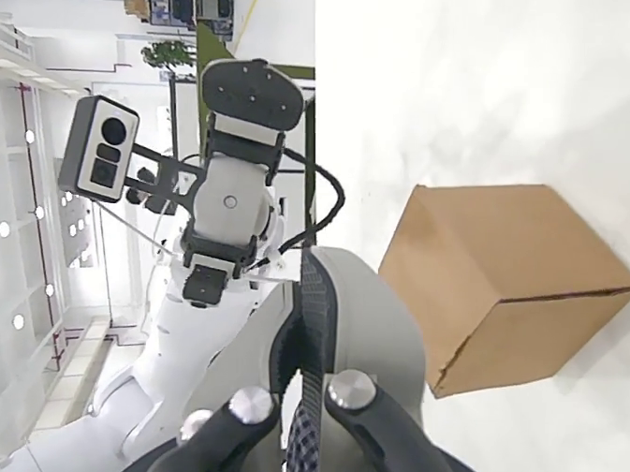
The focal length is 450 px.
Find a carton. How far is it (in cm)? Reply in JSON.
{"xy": [511, 281], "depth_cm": 18.8}
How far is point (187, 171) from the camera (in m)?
0.356
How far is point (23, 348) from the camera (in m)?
5.760
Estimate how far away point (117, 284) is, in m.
6.288
